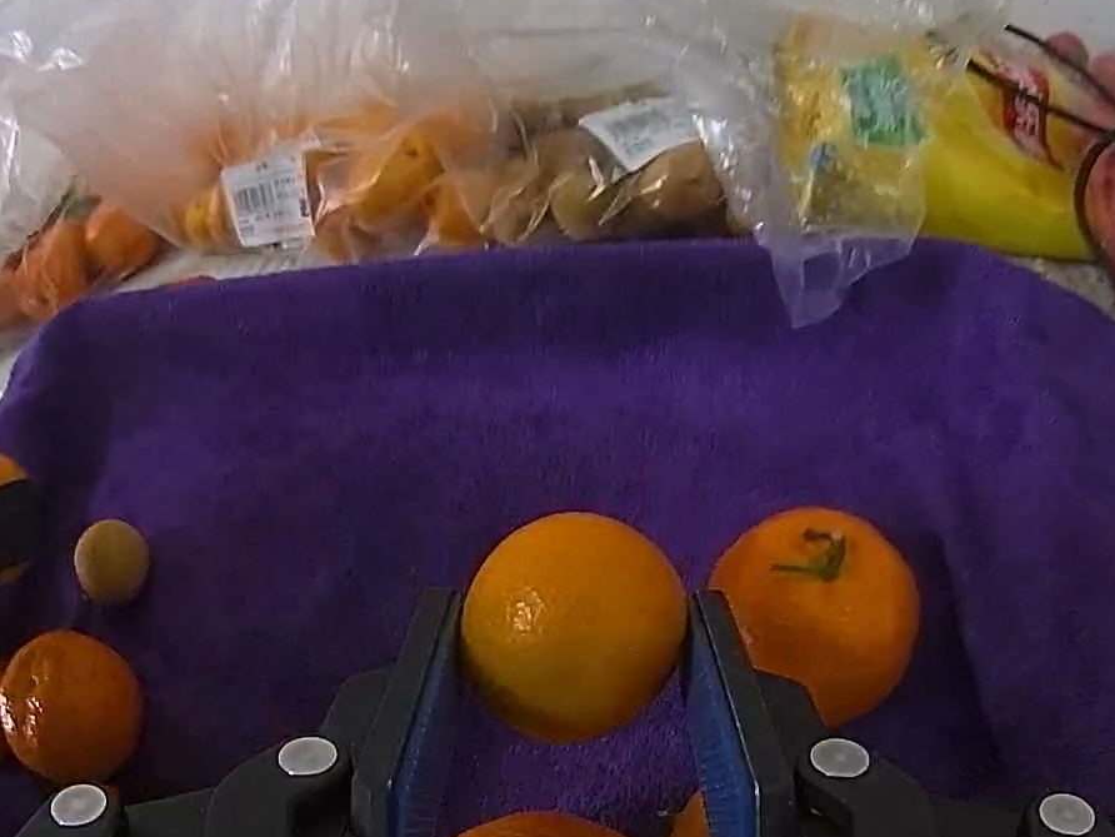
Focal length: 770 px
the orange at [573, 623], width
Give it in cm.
approximately 3.2 cm

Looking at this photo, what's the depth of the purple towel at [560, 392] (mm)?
approximately 227 mm

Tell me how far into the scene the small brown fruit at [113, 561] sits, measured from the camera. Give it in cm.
approximately 18.9 cm

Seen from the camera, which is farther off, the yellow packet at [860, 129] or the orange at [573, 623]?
the yellow packet

